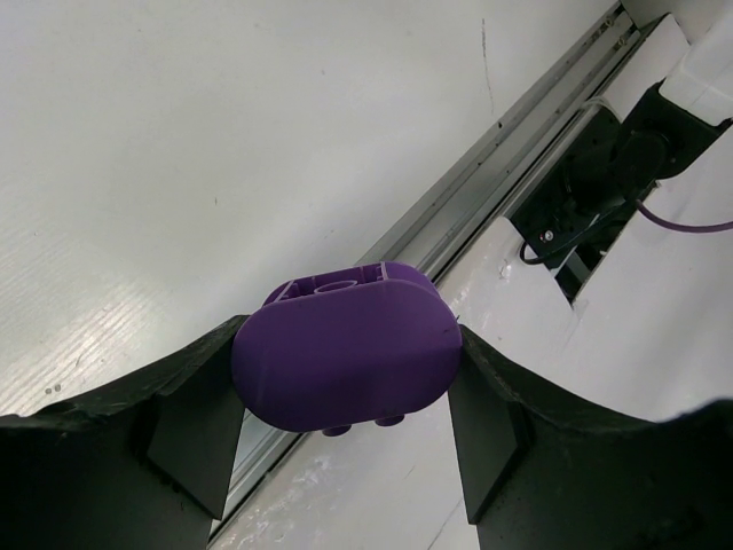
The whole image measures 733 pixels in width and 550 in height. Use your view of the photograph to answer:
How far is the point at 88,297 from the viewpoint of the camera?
0.298 m

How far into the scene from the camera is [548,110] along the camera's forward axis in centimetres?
49.6

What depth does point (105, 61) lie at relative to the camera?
315mm

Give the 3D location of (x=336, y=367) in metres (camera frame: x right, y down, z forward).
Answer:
(-0.008, 0.023, 0.118)

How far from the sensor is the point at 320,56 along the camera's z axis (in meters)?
0.379

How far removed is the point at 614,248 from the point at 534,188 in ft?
0.429

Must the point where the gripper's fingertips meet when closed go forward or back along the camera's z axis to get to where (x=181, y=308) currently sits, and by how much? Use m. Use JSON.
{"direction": "forward", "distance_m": 0.170}

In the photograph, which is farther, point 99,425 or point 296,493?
point 296,493

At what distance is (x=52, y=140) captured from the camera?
0.977ft

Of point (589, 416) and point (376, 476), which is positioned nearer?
point (589, 416)

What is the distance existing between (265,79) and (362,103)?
8.4cm

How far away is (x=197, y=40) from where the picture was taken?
341mm

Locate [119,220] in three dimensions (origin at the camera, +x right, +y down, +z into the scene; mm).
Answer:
(-171, -40, 309)

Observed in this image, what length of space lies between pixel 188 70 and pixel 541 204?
0.337 metres

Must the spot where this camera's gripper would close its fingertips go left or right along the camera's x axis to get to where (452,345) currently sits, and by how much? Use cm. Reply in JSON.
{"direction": "right", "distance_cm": 2.9}

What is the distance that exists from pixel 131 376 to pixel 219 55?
32.5 cm

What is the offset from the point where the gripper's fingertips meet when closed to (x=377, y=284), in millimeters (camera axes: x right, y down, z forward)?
(9, -15, -32)

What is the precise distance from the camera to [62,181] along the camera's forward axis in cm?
29.8

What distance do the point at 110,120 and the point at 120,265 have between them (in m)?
0.102

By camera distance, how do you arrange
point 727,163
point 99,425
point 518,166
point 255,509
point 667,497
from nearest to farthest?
1. point 667,497
2. point 99,425
3. point 255,509
4. point 518,166
5. point 727,163

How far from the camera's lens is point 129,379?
0.299ft

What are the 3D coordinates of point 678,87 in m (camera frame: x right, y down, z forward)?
(0.227, -0.139, 0.323)

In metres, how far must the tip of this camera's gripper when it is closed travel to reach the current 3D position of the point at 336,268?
0.223

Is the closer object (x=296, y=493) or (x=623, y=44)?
(x=296, y=493)

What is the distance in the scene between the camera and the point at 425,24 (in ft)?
1.393

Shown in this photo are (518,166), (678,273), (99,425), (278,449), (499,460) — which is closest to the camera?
(99,425)

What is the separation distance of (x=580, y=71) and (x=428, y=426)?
438mm
